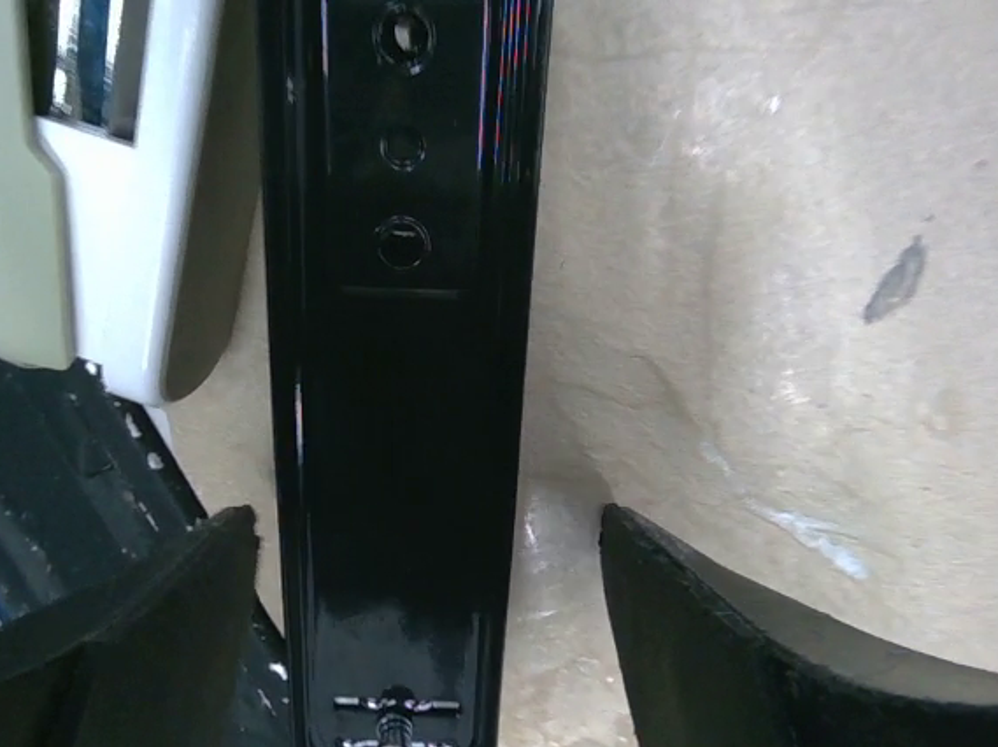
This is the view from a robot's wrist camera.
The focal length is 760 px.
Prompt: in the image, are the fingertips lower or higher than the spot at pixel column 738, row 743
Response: higher

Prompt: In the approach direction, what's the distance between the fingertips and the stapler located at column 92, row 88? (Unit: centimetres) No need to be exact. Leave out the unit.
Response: 3

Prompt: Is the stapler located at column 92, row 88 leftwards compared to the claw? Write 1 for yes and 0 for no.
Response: 1

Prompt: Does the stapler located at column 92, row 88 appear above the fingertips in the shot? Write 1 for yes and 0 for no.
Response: 1

